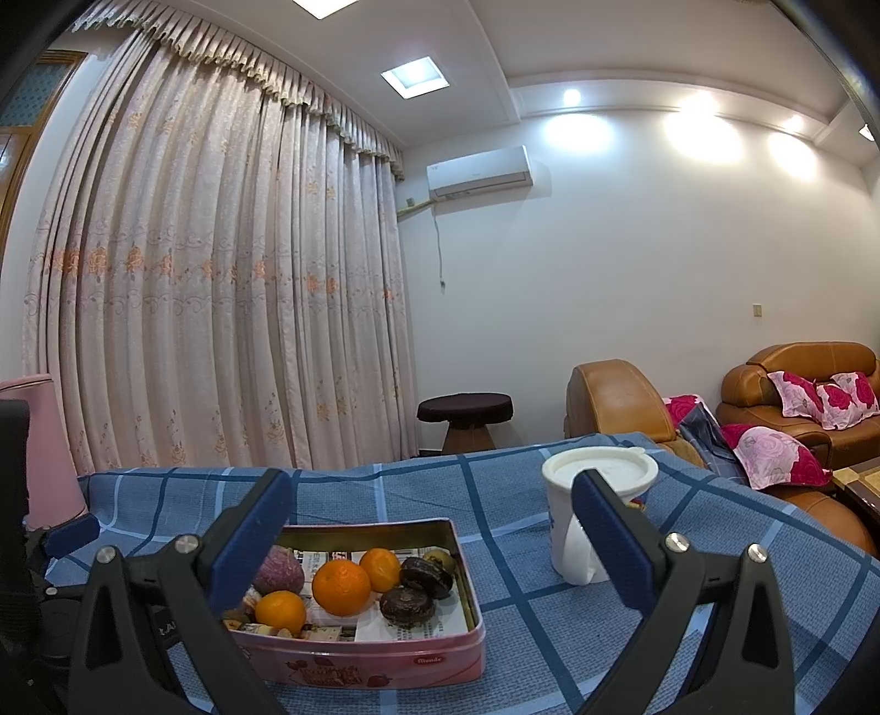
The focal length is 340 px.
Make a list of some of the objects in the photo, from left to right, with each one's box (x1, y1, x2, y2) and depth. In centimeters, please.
purple sweet potato: [253, 545, 305, 596]; 21.3 cm
orange fruit: [255, 591, 306, 636]; 17.9 cm
orange fruit: [312, 559, 371, 617]; 20.4 cm
orange fruit: [360, 548, 401, 593]; 23.9 cm
dark brown mushroom: [380, 586, 436, 628]; 19.4 cm
dark brown mushroom: [400, 557, 453, 599]; 22.2 cm
dark round stool: [417, 393, 513, 455]; 203.4 cm
white air conditioner: [427, 146, 534, 200]; 210.8 cm
white lidded mug: [542, 447, 658, 585]; 23.4 cm
brown leather sofa: [564, 360, 877, 556]; 112.6 cm
pink floral pillow: [663, 394, 715, 430]; 144.9 cm

